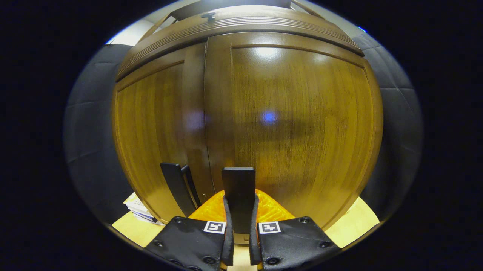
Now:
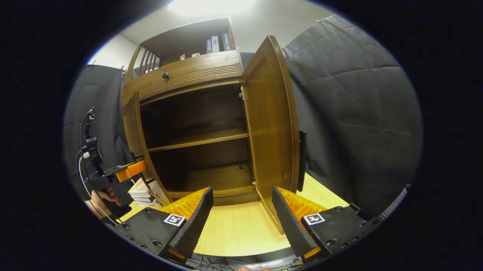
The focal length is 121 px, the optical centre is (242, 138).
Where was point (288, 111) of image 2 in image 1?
moved
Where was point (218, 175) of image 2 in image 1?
hidden
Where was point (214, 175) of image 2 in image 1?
hidden
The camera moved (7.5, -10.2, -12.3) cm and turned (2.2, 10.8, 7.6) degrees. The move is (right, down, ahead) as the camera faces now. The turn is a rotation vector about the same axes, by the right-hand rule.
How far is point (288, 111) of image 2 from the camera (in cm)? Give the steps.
Same point in image 1: it moved, so can't triangulate
Depth ≈ 14.3 cm
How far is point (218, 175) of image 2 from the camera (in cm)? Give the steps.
Same point in image 1: hidden, so can't triangulate
Depth ≈ 70.1 cm
